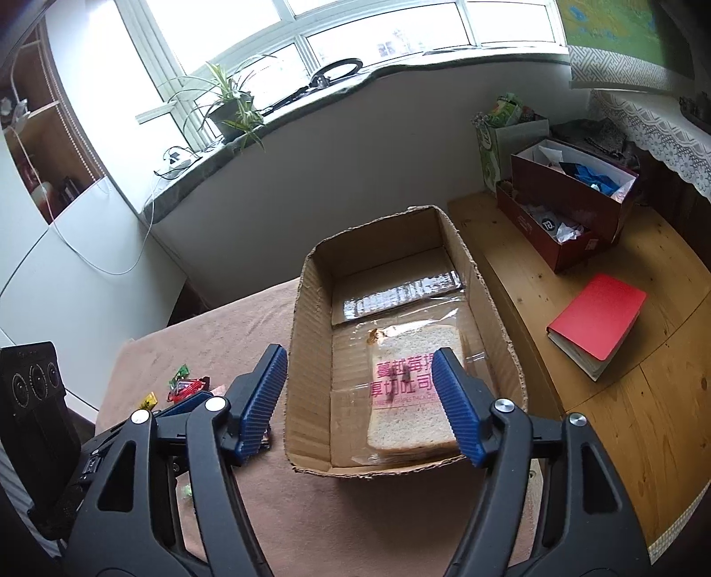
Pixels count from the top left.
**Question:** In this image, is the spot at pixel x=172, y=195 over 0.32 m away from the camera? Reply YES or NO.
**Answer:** YES

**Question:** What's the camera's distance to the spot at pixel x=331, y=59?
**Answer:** Approximately 1.059 m

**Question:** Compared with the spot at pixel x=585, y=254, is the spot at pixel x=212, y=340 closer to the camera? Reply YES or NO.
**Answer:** YES

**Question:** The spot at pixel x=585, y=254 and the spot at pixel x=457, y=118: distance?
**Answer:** Approximately 0.495 m

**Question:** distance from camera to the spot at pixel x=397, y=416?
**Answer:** Approximately 0.185 m

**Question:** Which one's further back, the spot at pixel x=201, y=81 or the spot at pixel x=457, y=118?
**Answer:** The spot at pixel x=201, y=81

